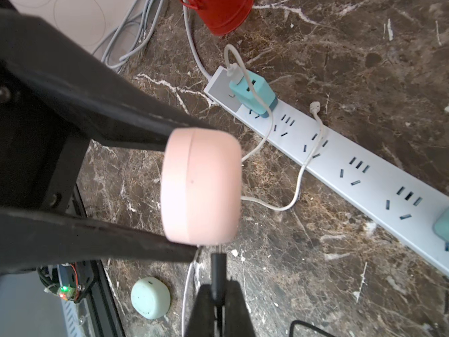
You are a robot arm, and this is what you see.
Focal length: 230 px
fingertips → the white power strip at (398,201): 171 mm
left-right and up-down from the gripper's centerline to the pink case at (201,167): 6 mm left, then 56 mm up
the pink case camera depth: 71 mm
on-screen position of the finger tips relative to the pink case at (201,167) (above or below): below
